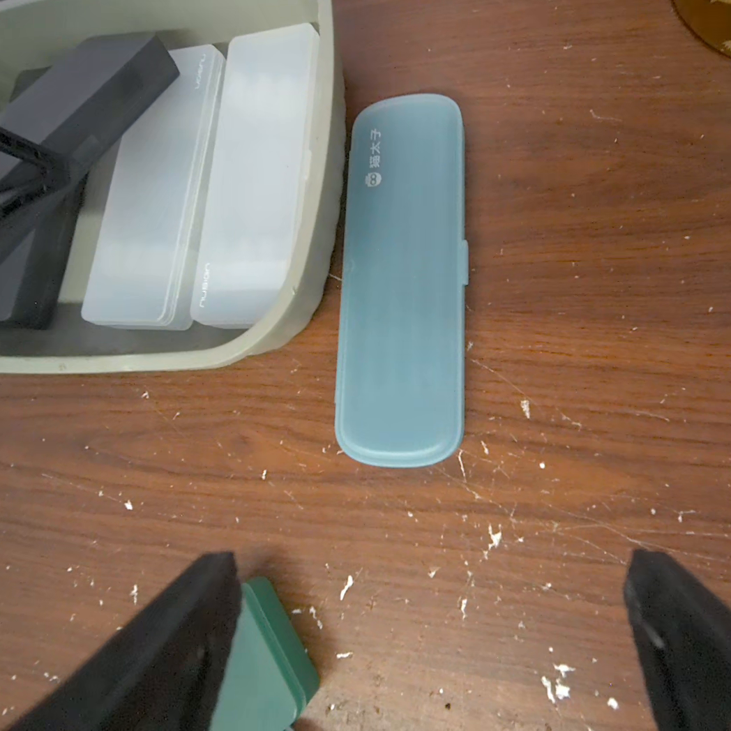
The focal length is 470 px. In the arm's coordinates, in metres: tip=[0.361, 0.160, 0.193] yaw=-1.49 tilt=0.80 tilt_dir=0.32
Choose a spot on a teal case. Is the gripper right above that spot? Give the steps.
Teal case: pixel (400, 286)
Where the gripper would land: (484, 514)
Gap right in the image ≈ -0.042 m
Gap up in the image ≈ 0.120 m
Image right, in the arm's axes = (cos(yaw), sin(yaw)) = (cos(-1.49), sin(-1.49)) = (0.081, -0.997)
Image up, in the arm's axes = (-sin(yaw), cos(yaw)) = (0.997, 0.081)
Move = gap right × image right + gap up × image up = -0.042 × (0.081, -0.997) + 0.120 × (0.997, 0.081) = (0.116, 0.052) m
New position = tip + move = (0.361, 0.160) + (0.116, 0.052) = (0.477, 0.212) m
Distance to move = √(0.116² + 0.052²) = 0.127 m
Lined up (within 0.02 m)? 0.127 ≥ 0.02, so no
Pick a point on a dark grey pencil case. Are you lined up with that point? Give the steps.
Dark grey pencil case: pixel (99, 103)
Where the gripper would land: (484, 514)
Gap right in the image ≈ -0.247 m
Gap up in the image ≈ 0.247 m
Image right, in the arm's axes = (cos(yaw), sin(yaw)) = (cos(-1.49), sin(-1.49)) = (0.081, -0.997)
Image up, in the arm's axes = (-sin(yaw), cos(yaw)) = (0.997, 0.081)
Move = gap right × image right + gap up × image up = -0.247 × (0.081, -0.997) + 0.247 × (0.997, 0.081) = (0.226, 0.266) m
New position = tip + move = (0.361, 0.160) + (0.226, 0.266) = (0.587, 0.426) m
Distance to move = √(0.226² + 0.266²) = 0.349 m
Lined up (within 0.02 m)? 0.349 ≥ 0.02, so no
